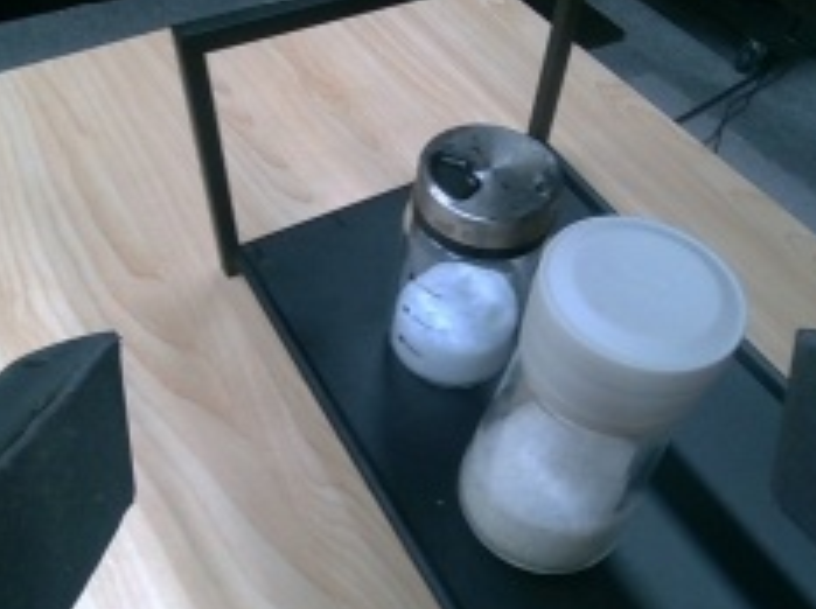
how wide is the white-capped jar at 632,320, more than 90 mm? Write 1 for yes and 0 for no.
0

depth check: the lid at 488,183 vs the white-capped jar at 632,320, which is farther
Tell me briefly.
I'd go with the lid.

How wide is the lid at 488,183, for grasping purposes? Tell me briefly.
Close to 50 mm.

